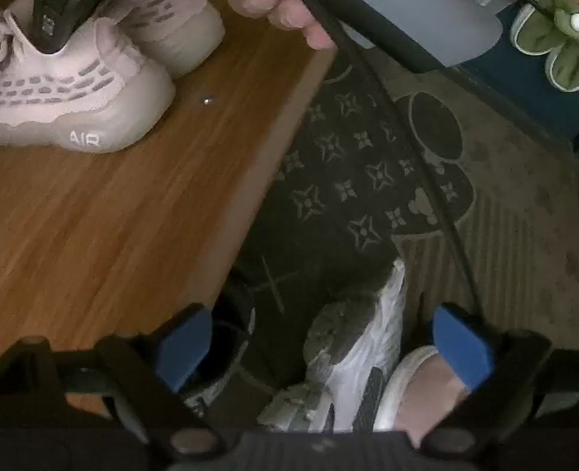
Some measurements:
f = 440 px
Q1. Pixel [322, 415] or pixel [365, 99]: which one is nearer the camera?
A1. pixel [322, 415]

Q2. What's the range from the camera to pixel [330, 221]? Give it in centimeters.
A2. roughly 47.3 centimeters

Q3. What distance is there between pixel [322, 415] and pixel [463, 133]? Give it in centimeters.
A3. roughly 52.4 centimeters

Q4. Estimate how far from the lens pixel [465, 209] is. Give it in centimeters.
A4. roughly 56.8 centimeters

